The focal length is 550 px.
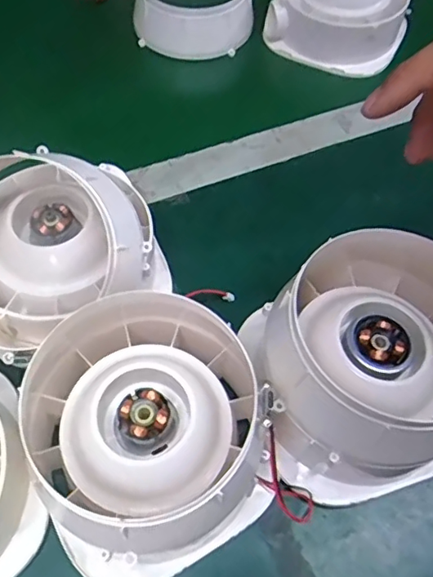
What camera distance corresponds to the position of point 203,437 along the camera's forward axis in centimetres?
29.8

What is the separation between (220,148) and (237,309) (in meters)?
0.16

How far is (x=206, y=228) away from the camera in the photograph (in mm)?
438

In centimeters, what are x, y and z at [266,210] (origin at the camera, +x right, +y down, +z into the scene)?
(4.1, -6.5, 44.9)

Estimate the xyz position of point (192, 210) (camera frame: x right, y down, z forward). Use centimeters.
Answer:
(-2.0, -6.4, 44.2)

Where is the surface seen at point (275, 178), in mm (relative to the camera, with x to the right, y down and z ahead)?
(50, -94, 460)

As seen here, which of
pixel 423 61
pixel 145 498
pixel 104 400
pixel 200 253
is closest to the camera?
pixel 423 61

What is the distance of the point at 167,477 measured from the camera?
286 millimetres

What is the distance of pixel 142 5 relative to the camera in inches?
20.90

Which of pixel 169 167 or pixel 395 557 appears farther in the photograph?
pixel 169 167

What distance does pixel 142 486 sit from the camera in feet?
0.92

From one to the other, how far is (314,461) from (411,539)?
69 mm

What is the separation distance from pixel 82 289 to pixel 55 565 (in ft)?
0.52

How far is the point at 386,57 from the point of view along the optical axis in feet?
1.79

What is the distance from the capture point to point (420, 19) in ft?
2.56

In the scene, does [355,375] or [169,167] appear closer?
[355,375]

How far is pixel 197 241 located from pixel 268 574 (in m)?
0.23

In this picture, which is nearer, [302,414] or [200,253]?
[302,414]

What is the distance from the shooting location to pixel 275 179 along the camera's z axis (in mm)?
460

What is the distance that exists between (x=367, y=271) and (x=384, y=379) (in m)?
0.09

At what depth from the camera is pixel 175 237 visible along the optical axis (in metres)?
0.43

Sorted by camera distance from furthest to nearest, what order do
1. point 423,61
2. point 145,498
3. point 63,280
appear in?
point 63,280 > point 145,498 > point 423,61

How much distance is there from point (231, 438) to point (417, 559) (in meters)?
0.13
